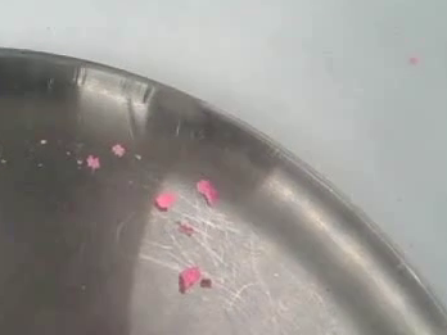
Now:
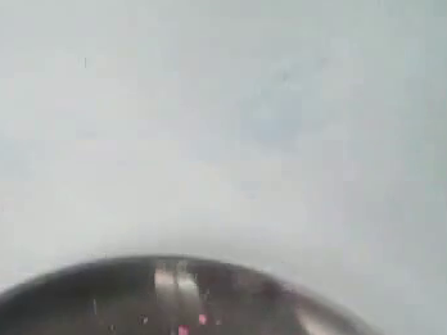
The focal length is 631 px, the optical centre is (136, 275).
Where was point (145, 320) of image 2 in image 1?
[44, 141]
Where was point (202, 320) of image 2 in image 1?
[118, 151]
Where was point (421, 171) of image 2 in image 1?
[358, 29]
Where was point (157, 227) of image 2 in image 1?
[59, 35]
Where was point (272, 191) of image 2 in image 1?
[201, 20]
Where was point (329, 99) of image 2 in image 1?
out of view
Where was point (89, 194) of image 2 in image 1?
out of view
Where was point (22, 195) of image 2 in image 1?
out of view
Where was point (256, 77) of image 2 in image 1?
out of view
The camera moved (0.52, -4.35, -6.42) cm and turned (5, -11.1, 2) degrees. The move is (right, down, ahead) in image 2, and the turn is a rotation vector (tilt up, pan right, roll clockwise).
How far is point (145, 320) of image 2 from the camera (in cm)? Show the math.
Same point in image 1: (44, 141)
Lens distortion: small
Without the rotation = (44, 141) rotated by (-5, 11.1, -2) degrees = (164, 200)
Disparity in y = 200 - 320 = -120 px
Pixels from centre = 200 - 275 = -75 px
Depth = (focal length × move down - pixels from centre × move ahead) / disparity = (631 × (-4.35) - (-75) × (-6.42)) / (-120) = (-2744.85 - 481.5) / (-120) = -3226.35 / (-120) = 26.9 cm
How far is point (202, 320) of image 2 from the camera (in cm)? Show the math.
Same point in image 1: (118, 151)
Lens distortion: small
Without the rotation = (118, 151) rotated by (-5, 11.1, -2) degrees = (237, 205)
Disparity in y = 205 - 320 = -115 px
Pixels from centre = 205 - 275 = -70 px
Depth = (focal length × move down - pixels from centre × move ahead) / disparity = (631 × (-4.35) - (-70) × (-6.42)) / (-115) = (-2744.85 - 449.4) / (-115) = -3194.25 / (-115) = 27.8 cm
